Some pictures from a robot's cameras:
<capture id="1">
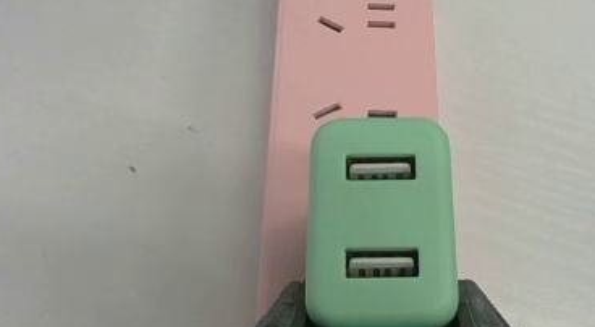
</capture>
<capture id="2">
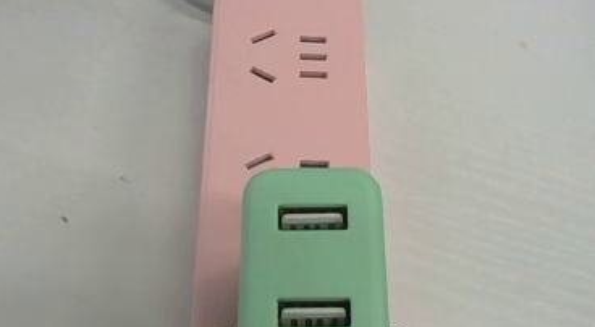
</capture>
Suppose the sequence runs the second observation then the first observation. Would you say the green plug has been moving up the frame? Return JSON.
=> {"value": "yes"}
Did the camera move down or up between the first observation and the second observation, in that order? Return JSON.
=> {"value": "up"}
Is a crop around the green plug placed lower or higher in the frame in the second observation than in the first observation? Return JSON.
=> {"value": "lower"}
